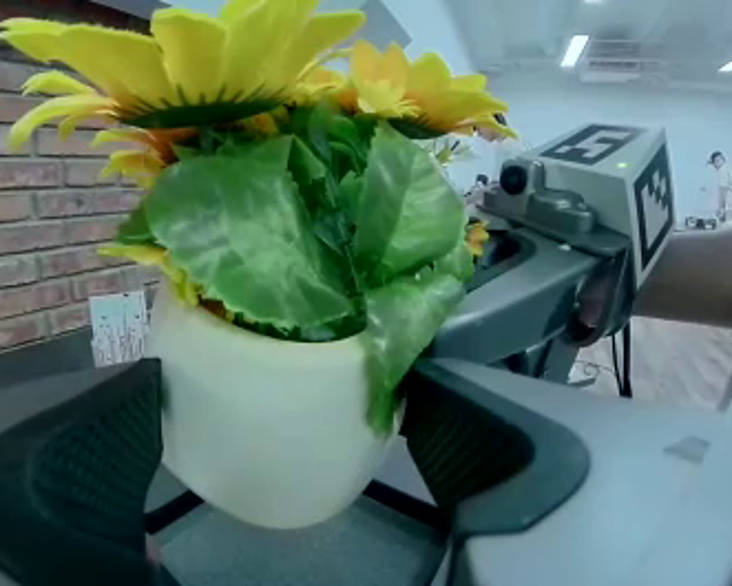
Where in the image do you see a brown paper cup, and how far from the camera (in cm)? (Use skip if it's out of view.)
skip

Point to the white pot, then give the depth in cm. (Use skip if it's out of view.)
(x=248, y=390), 5.5cm

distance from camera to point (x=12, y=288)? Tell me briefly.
Looks like 38.7cm.

